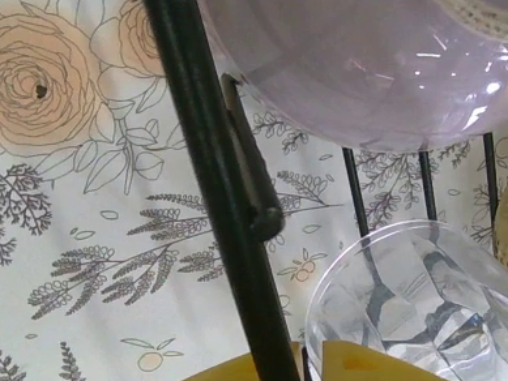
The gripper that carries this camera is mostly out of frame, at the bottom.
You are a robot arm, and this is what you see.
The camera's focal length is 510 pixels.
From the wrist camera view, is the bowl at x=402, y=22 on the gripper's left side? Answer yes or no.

no

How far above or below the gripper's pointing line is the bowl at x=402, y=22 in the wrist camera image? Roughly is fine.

Just 6 centimeters up.

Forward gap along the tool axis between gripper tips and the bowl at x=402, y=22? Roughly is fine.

Looks like 2 centimeters.

